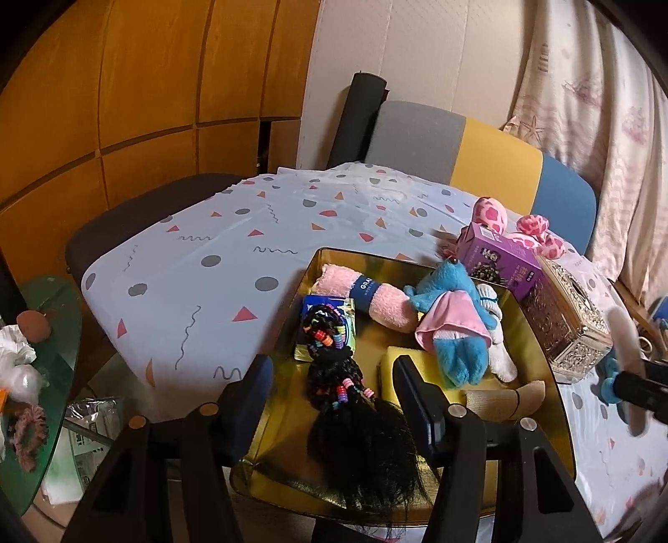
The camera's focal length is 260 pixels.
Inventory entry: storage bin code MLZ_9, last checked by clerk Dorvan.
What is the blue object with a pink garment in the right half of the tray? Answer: A blue soft toy
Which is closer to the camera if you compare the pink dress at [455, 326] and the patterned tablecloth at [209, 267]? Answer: pink dress
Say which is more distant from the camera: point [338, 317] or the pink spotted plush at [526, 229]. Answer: pink spotted plush at [526, 229]
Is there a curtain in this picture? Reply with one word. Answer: Yes
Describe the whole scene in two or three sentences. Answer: A shiny gold tray holding a rolled pink towel, a blue soft toy, a bundle of black braided hair with beads and other small items sits on a bed with a patterned white sheet. Black gripper parts reach in from the bottom of the picture. Behind the bed are wooden panels, a grey, yellow and blue cushioned headboard and a pale curtain, with a green table at the left.
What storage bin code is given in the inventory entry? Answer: MLZ_9
